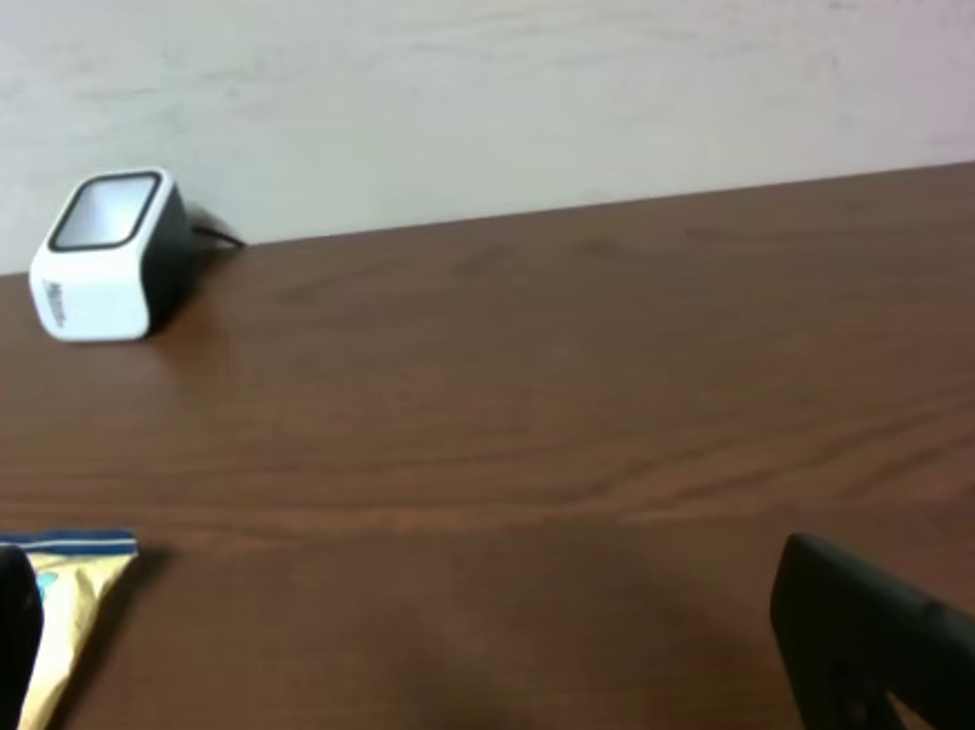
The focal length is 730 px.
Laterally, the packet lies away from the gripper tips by 133 mm left.
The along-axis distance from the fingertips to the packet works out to 165 mm.
